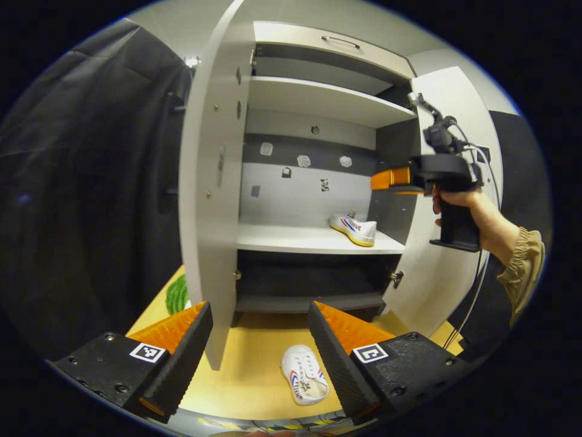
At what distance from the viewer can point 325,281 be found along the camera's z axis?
59.5 cm

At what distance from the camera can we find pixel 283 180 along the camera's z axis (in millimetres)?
643

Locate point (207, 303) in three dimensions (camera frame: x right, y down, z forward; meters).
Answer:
(-0.066, 0.079, 0.132)

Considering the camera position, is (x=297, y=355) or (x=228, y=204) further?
(x=297, y=355)

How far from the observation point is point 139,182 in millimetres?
589

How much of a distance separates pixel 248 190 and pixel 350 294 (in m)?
0.507

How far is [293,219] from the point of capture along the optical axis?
0.685 metres

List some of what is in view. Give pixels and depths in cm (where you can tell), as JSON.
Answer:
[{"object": "shoe cabinet", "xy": [310, 240], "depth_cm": 50.6}, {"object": "matching shoe", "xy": [304, 373]}]

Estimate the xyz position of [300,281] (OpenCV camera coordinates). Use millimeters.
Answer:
(34, 226, 582)

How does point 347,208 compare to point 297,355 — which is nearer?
point 297,355

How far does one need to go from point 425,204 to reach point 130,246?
0.998 m

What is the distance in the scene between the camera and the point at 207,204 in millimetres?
169

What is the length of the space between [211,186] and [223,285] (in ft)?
0.566

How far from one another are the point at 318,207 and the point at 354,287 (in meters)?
0.334

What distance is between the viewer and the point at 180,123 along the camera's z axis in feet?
2.411

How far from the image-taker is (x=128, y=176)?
51.0 cm

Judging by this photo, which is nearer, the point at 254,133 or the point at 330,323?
the point at 330,323

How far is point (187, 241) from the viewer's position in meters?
0.143
